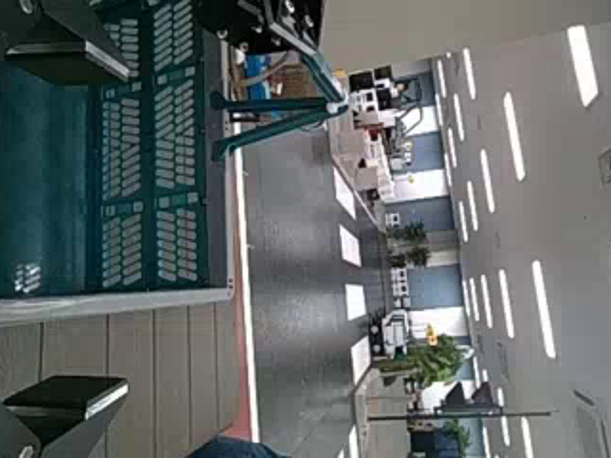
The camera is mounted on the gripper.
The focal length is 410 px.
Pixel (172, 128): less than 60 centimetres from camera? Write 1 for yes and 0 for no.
1
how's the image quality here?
it's a bit soft and grainy, and the ceiling lights look blown out.
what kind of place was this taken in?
it's a big indoor room like an office or lab, with a grey floor and rows of ceiling lights, seen sideways.
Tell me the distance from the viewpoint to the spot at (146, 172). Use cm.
44
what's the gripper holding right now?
nothing that i can see
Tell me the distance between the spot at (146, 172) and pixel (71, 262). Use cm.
12
